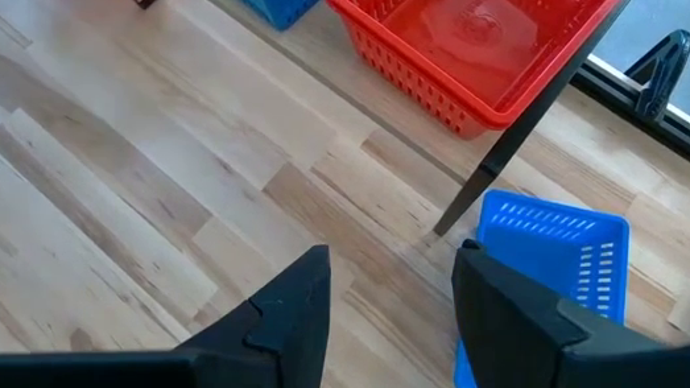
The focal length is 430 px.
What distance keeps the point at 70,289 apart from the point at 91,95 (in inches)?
7.64

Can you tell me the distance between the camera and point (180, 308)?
378 millimetres

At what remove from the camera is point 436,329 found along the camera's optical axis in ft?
1.193

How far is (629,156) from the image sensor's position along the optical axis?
0.399 metres

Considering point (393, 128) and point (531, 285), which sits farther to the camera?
point (393, 128)

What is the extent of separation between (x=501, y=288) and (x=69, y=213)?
0.436m

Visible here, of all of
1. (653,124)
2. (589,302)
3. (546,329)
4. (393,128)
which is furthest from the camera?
(653,124)

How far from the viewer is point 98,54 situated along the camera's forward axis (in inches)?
17.80

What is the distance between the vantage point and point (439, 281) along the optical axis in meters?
0.375

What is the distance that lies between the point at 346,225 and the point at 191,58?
0.240m

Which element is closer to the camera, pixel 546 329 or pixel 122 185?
pixel 546 329

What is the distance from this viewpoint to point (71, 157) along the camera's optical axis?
421 mm

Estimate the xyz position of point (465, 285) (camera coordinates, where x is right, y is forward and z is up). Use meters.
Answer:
(0.027, 0.095, -0.020)

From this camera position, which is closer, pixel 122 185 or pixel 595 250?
pixel 595 250

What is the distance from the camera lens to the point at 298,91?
1.415 ft

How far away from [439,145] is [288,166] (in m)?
0.195

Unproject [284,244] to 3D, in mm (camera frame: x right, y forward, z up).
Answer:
(-54, 390, -46)

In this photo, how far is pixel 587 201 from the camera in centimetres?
38.9

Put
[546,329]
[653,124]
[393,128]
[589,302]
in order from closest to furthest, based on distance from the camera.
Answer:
1. [546,329]
2. [393,128]
3. [589,302]
4. [653,124]

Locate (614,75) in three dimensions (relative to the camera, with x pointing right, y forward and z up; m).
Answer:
(0.261, 0.402, 0.114)

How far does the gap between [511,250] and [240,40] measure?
0.343 metres

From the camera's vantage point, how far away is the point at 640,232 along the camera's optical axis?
14.91 inches

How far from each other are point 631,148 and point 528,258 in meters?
0.153
